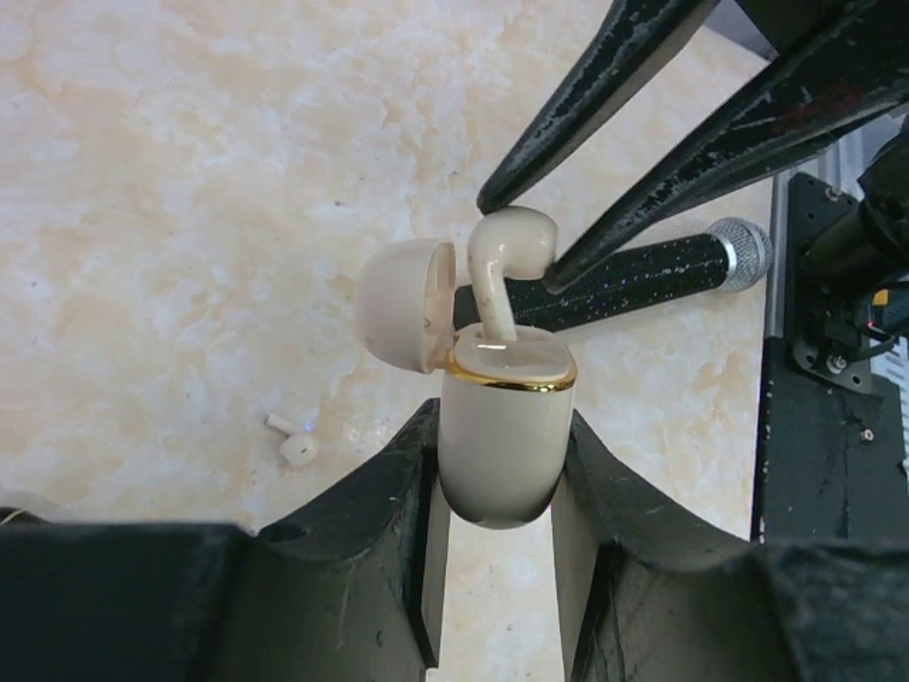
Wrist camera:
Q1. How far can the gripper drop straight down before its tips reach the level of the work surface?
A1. Approx. 6.9 inches.

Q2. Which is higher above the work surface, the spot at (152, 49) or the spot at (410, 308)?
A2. The spot at (410, 308).

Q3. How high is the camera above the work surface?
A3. Approx. 12.2 inches.

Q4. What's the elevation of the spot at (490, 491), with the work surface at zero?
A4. Approx. 8.6 inches.

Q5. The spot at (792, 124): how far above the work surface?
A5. Approx. 10.1 inches.

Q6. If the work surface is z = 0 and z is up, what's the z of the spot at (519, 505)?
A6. Approx. 8.5 inches.

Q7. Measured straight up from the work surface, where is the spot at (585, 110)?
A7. Approx. 9.4 inches.

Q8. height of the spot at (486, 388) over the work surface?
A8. Approx. 9.0 inches.

